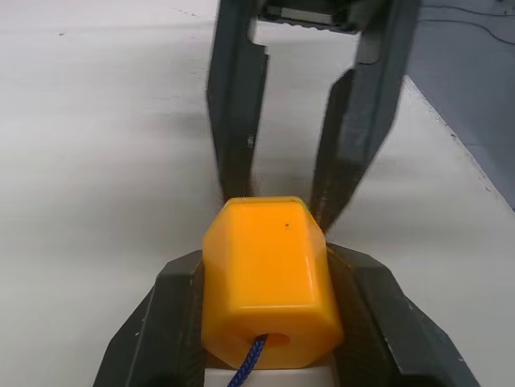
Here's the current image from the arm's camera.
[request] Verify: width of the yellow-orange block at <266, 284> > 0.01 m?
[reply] Yes.
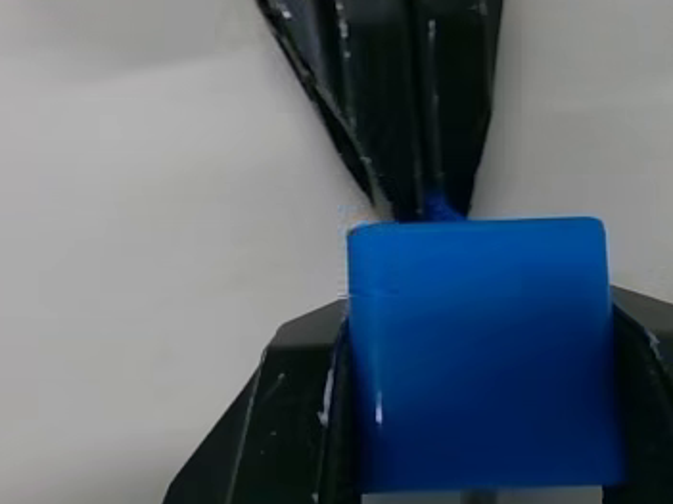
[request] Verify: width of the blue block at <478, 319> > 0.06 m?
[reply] No.
